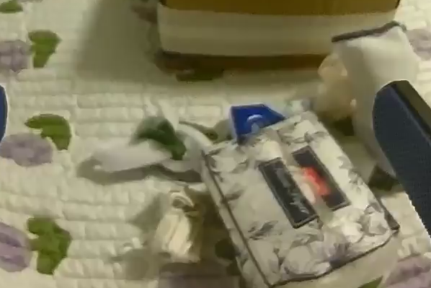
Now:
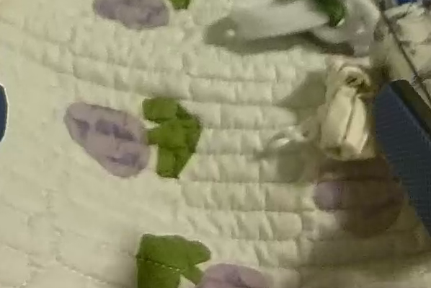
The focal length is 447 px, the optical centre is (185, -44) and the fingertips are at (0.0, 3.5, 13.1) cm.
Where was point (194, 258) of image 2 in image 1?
out of view
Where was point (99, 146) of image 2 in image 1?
out of view
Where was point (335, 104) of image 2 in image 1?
[162, 221]
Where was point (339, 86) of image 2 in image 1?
[167, 207]
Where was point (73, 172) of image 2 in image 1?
out of view
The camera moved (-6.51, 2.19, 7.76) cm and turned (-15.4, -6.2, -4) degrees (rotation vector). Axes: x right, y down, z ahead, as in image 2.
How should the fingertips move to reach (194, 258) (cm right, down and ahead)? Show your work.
Match in image 1: out of view, so can't triangulate
Depth by eye ≈ 16.1 cm
Right of the camera ≈ 0.4 cm
Down from the camera ≈ 13.0 cm
From the fingertips = (right, down, depth) − fingertips = (0.4, 13.0, 16.1) − (0.0, 3.5, 13.1) = (0.4, 9.5, 3.0) cm
Between the fingers? no
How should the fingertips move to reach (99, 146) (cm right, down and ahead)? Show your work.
Match in image 1: out of view, so can't triangulate
Depth by eye ≈ 20.0 cm
Right of the camera ≈ -4.1 cm
Down from the camera ≈ 9.2 cm
From the fingertips = (right, down, depth) − fingertips = (-4.1, 9.2, 20.0) − (0.0, 3.5, 13.1) = (-4.1, 5.7, 6.9) cm
Between the fingers? no
